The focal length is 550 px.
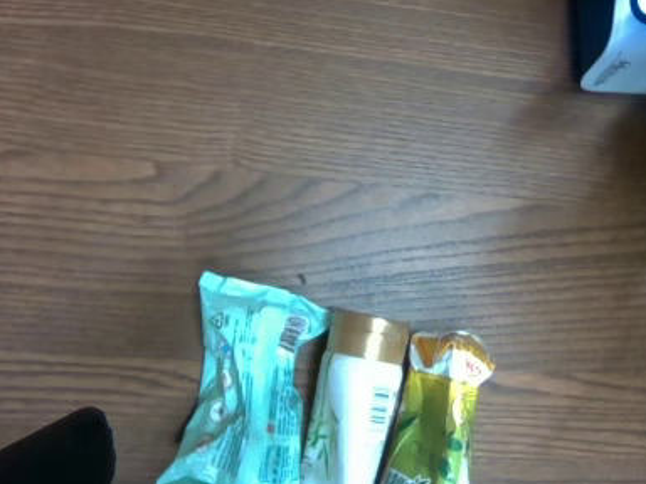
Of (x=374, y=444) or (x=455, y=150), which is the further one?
(x=455, y=150)

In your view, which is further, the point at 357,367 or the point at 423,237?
the point at 423,237

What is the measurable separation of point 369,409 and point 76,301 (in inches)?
7.39

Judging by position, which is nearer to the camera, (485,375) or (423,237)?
(485,375)

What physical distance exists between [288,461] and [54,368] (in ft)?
0.49

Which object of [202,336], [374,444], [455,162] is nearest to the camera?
[374,444]

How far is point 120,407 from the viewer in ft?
1.12

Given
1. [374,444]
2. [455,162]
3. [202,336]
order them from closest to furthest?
[374,444] < [202,336] < [455,162]

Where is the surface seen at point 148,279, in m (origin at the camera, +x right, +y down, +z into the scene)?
(-0.106, 0.023, 0.352)

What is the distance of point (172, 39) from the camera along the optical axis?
37.1 cm

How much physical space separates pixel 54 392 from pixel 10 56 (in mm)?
208

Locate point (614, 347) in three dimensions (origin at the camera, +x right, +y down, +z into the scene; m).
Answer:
(0.209, 0.076, 0.368)

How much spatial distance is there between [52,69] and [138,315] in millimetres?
163

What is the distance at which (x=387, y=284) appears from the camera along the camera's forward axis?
14.25 inches

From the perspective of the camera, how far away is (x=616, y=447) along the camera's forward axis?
1.181ft

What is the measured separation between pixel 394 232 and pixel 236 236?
10.3 cm

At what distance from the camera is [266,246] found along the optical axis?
0.36 m

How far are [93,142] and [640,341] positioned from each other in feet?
1.30

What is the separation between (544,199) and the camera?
1.235 ft

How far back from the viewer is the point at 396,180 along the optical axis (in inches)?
14.58

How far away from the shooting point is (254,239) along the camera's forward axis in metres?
0.36

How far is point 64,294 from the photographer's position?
0.35m

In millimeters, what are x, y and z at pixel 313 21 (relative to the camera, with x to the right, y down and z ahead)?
(-5, -152, 379)
